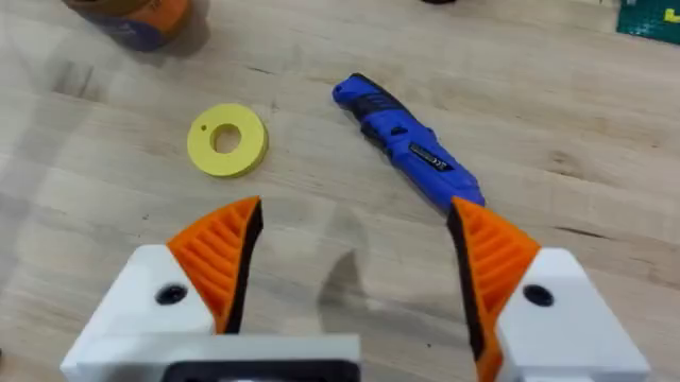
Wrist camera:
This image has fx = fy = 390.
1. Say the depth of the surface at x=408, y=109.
Approximately 18.2 in
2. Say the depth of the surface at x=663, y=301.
Approximately 15.4 in
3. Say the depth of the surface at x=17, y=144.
Approximately 18.8 in
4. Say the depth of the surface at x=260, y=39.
Approximately 19.7 in
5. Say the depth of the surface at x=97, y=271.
Approximately 17.0 in
